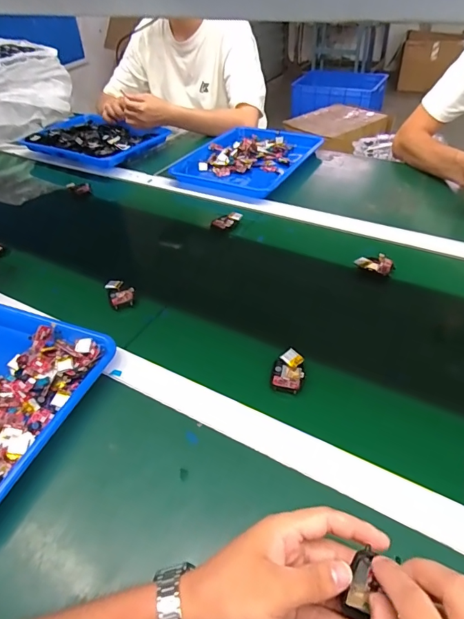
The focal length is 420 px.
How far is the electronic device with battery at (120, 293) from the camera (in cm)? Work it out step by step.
Opposite edges: (105, 289), (134, 289)
Actual span ≈ 4.5 cm
Span in the image = 134 − 105 = 29 px
Depth = focal length × actual span ÷ span in the image = 420 × 4.5 ÷ 29 = 65.2 cm
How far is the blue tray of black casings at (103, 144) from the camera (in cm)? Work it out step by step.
Opposite edges: (18, 142), (170, 132)
Actual span ≈ 39.2 cm
Span in the image = √((170 − 18)² + (142 − 132)²) = 152 px
Depth = focal length × actual span ÷ span in the image = 420 × 39.2 ÷ 152 = 108.3 cm
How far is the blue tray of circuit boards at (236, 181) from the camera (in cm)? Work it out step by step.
Opposite edges: (168, 173), (322, 139)
Actual span ≈ 36.5 cm
Span in the image = √((322 − 168)² + (173 − 139)²) = 158 px
Depth = focal length × actual span ÷ span in the image = 420 × 36.5 ÷ 158 = 97.0 cm
